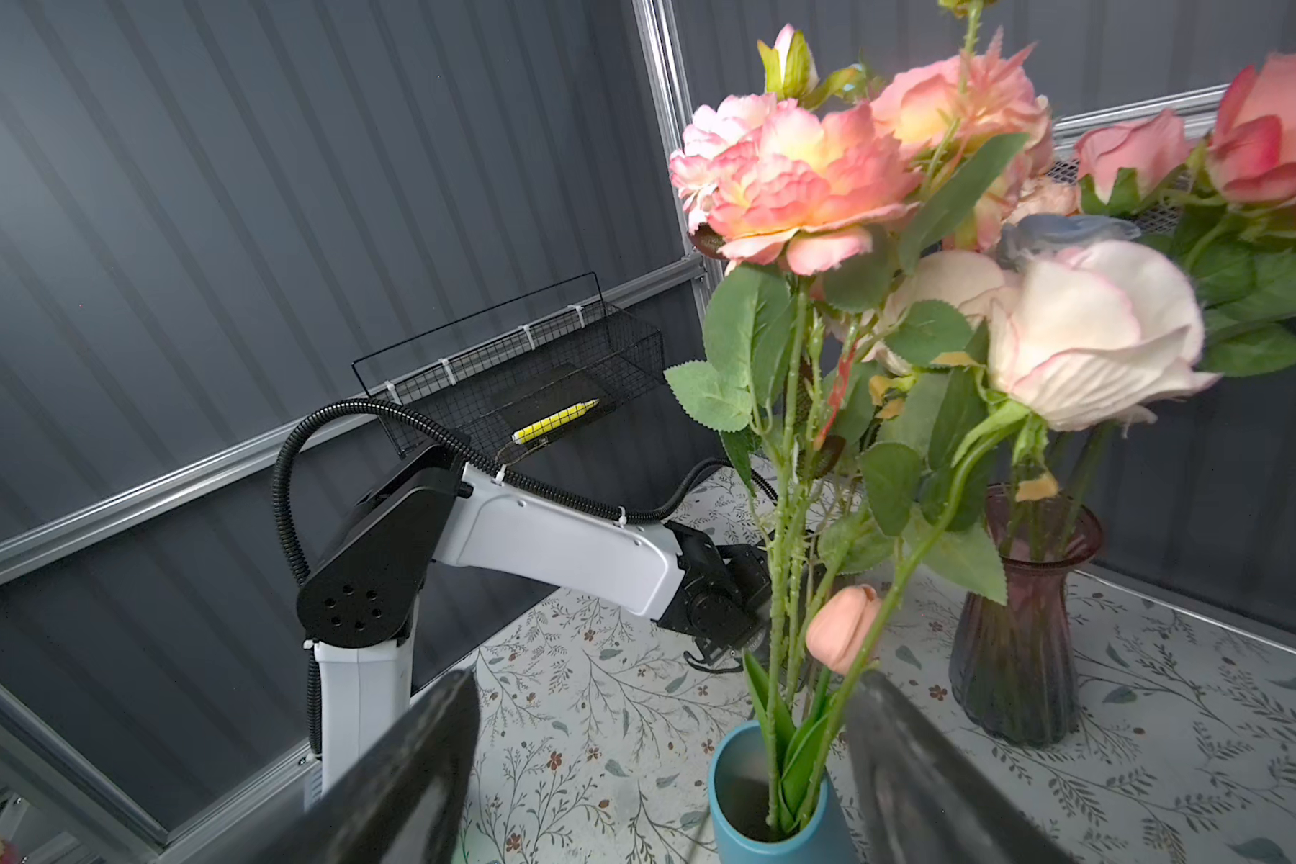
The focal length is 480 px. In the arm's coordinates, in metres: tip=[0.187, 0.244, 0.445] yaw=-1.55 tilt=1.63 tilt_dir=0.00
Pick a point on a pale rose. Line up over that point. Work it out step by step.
Pale rose: at (1099, 325)
Spot straight below the gripper: below the picture
Offset right in the picture ≈ 0.147 m
Offset up in the picture ≈ 0.089 m
Picture right, in the arm's axes = (cos(yaw), sin(yaw)) = (cos(-1.55), sin(-1.55)) = (0.021, -1.000)
Picture up, in the arm's axes = (-sin(yaw), cos(yaw)) = (1.000, 0.021)
Move = offset right × picture right + offset up × picture up = 0.147 × (0.021, -1.000) + 0.089 × (1.000, 0.021) = (0.092, -0.145) m
Goal = tip + move = (0.187, 0.244) + (0.092, -0.145) = (0.279, 0.099) m
Distance to move = √(0.092² + (-0.145)²) = 0.172 m
Lined up already (within 0.02 m)? 0.172 ≥ 0.02, so no
